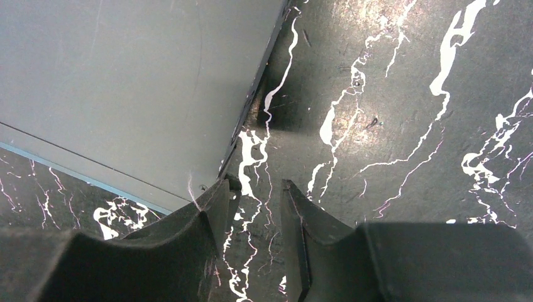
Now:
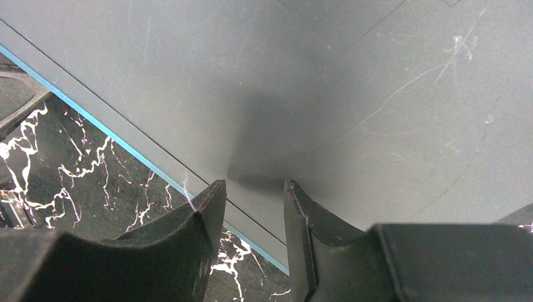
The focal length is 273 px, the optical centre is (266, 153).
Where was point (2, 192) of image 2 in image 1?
out of view
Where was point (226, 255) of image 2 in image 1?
[132, 221]
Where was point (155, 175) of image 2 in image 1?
[35, 160]
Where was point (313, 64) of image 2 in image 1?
out of view
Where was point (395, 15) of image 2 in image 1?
out of view
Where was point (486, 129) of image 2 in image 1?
out of view
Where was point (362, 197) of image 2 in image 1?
[145, 95]
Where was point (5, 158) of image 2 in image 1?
out of view
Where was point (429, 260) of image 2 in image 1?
on the gripper
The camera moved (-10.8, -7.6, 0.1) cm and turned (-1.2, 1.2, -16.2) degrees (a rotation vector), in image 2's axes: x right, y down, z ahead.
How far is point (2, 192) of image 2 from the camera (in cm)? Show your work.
Match in image 1: out of view, so can't triangulate
Depth ≈ 30.1 cm
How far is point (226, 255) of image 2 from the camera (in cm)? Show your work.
Match in image 1: (132, 221)
Lens distortion: small
Corrected for the turn = (132, 221) rotated by (1.2, -1.2, 16.2) degrees = (112, 175)
Disparity in x = 112 − 226 = -114 px
Pixels from centre = 112 − 266 = -154 px
Depth = (focal length × move right − pixels from centre × move ahead) / disparity = (273 × (-10.8) − (-154) × 0.1) / (-114) = (-2948.4 − (-15.4)) / (-114) = -2933 / (-114) = 25.7 cm
